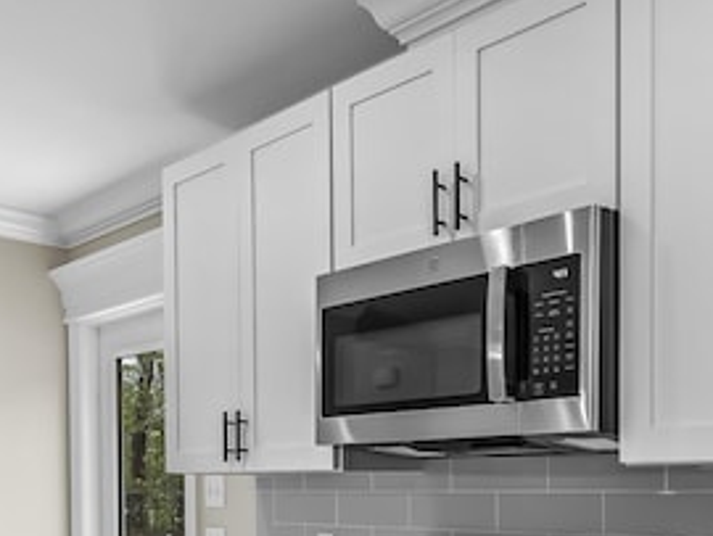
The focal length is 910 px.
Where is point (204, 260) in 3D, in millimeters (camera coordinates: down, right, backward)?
(-11, -421, -2644)

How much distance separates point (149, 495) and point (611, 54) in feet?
9.38

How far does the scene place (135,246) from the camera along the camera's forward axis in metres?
3.64

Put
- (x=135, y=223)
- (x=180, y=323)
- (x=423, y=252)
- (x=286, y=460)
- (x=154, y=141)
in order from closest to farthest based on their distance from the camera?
(x=423, y=252) < (x=286, y=460) < (x=180, y=323) < (x=154, y=141) < (x=135, y=223)

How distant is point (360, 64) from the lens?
2625 mm

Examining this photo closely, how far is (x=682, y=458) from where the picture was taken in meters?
1.46

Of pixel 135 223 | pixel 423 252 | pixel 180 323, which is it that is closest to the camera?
pixel 423 252

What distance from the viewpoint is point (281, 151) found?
2.42m

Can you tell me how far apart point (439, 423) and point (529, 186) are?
498 mm

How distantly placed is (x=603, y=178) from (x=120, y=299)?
101 inches

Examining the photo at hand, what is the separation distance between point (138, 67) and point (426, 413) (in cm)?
140

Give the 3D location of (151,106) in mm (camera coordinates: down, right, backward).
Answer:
(-472, -614, -2960)

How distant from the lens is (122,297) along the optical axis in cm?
378

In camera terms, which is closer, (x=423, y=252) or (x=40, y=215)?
(x=423, y=252)

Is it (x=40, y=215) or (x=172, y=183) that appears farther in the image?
(x=40, y=215)

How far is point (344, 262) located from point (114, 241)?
6.68ft

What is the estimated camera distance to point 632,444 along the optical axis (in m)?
1.53

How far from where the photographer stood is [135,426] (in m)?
4.00

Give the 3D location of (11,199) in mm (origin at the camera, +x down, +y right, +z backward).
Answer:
(-254, -1389, -3937)

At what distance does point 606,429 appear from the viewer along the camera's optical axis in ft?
5.08

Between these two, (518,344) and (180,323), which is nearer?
(518,344)

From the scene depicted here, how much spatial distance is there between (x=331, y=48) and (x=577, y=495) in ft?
4.41

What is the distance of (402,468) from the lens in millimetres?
2354
